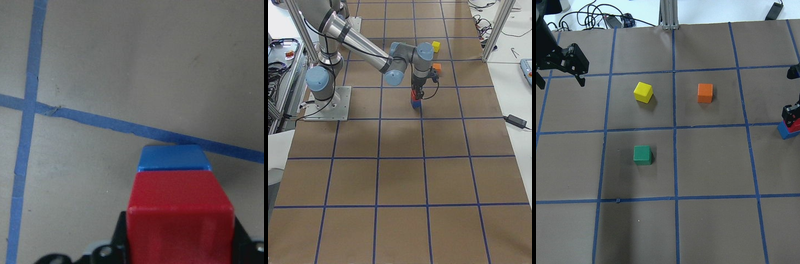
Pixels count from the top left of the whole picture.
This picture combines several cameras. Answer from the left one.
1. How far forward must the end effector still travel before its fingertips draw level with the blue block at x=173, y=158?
roughly 2.4 cm
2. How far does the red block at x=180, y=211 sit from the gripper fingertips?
roughly 4.1 cm
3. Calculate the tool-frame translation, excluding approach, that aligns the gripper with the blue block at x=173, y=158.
0.0 cm left, 3.7 cm up
